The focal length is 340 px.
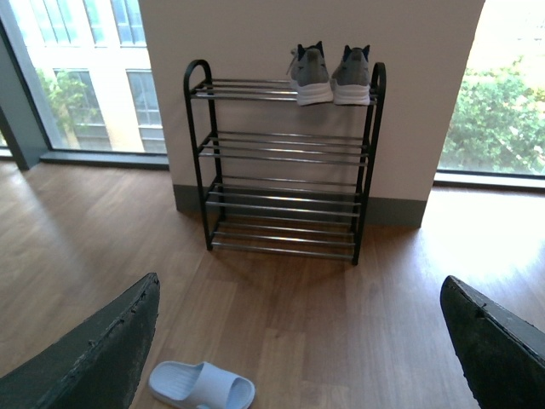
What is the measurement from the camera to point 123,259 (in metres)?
1.023

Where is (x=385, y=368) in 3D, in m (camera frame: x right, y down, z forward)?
(0.245, 0.348, 0.733)

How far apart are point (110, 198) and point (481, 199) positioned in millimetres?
1440

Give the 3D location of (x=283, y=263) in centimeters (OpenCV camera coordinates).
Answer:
(3.1, 16.3, 100.6)

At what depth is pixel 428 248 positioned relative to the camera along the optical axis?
1056 mm

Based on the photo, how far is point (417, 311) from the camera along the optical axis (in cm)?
85.3

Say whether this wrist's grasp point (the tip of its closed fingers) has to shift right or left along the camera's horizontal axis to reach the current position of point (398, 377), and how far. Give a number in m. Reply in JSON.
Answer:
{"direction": "right", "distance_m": 0.260}

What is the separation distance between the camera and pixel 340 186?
1171 mm

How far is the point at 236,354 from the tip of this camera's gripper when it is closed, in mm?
737

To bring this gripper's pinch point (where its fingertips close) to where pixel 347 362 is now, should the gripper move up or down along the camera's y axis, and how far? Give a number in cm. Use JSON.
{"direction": "down", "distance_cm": 31.8}

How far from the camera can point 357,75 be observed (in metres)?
0.702

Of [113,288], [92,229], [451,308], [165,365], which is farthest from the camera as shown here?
[92,229]

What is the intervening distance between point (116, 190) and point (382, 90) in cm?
109.9

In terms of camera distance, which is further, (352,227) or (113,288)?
(352,227)

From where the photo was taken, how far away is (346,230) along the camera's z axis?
1145 mm

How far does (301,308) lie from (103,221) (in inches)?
30.34

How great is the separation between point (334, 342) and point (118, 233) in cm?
77.5

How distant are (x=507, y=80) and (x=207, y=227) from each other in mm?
1171

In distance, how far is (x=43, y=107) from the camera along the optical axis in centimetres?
160.4

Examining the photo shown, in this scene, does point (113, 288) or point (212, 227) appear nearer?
point (113, 288)

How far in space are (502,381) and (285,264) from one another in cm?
93.5

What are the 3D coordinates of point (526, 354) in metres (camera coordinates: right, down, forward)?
(0.053, 0.030, 0.070)

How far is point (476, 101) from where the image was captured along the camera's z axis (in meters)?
1.242

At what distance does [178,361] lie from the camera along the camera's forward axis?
752 millimetres

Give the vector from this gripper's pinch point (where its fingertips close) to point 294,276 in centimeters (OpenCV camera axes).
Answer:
(5.3, 17.0, 86.2)

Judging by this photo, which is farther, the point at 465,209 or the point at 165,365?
the point at 465,209

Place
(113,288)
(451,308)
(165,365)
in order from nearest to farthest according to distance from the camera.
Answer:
(451,308)
(165,365)
(113,288)
